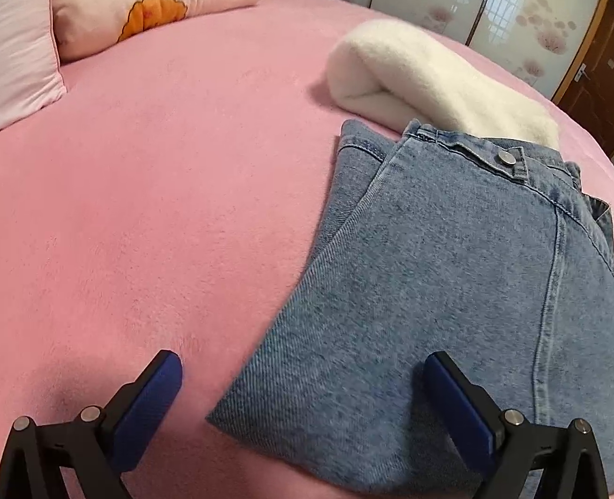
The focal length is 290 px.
In this image, is the folded blue denim garment @ <463, 292> over 20 centimeters away from the camera? True or false?
False.
Find the distance between the pink bed @ <136, 235> and the folded white fleecy garment @ <432, 80>. (in cm)
Approximately 24.2 centimeters.
Give the depth of the surface at <183, 145> relative to the camera. (in cm)
That's 16.4 centimeters.
For this photo, is the pink bed @ <136, 235> or the folded white fleecy garment @ <432, 80> closer to the camera?
The pink bed, by the look of it.
